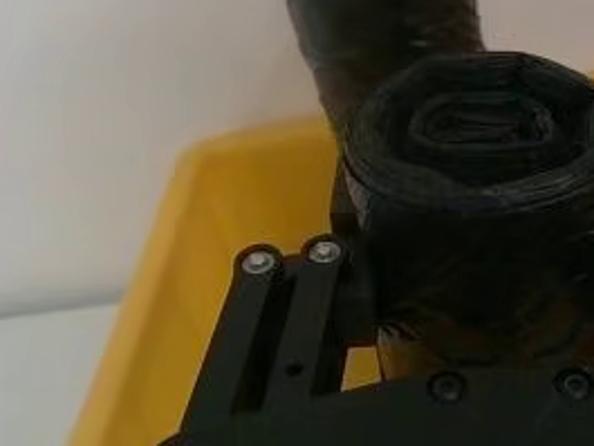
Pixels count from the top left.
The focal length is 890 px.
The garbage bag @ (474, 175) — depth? About 15.6 cm
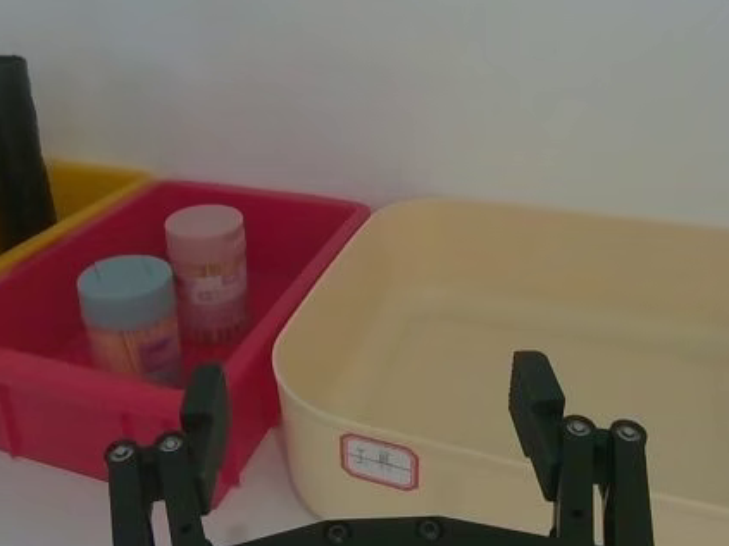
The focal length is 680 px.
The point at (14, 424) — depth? About 34.2 cm
